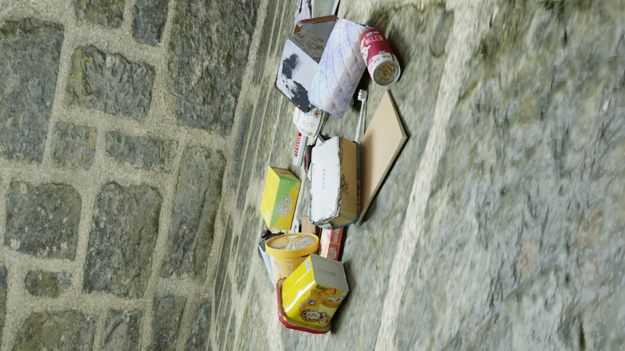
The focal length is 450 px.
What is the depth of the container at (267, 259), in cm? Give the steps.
Endpoints: (280, 232), (272, 283)
Actual size ≈ 12.9 cm
Size in the image = √((280 − 272)² + (283 − 232)²) = 52 px
Depth = focal length × actual size ÷ size in the image = 450 × 12.9 ÷ 52 = 111.6 cm
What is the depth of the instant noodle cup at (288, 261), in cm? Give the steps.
Endpoints: (265, 245), (319, 245)
Actual size ≈ 11.9 cm
Size in the image = 319 − 265 = 54 px
Depth = focal length × actual size ÷ size in the image = 450 × 11.9 ÷ 54 = 99.2 cm
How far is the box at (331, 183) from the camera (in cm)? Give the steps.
Endpoints: (335, 136), (334, 229)
Actual size ≈ 17.7 cm
Size in the image = √((335 − 334)² + (229 − 136)²) = 93 px
Depth = focal length × actual size ÷ size in the image = 450 × 17.7 ÷ 93 = 85.6 cm
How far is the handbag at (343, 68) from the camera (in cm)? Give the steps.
Endpoints: (358, 23), (325, 112)
Actual size ≈ 20.3 cm
Size in the image = √((358 − 325)² + (112 − 23)²) = 95 px
Depth = focal length × actual size ÷ size in the image = 450 × 20.3 ÷ 95 = 96.2 cm
